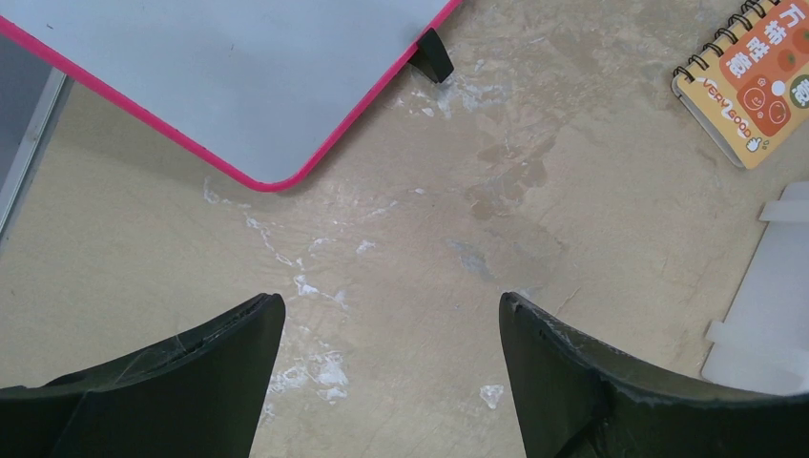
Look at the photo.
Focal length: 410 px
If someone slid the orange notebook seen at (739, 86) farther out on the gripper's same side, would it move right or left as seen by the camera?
right

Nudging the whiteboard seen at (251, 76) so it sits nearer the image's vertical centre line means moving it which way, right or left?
right

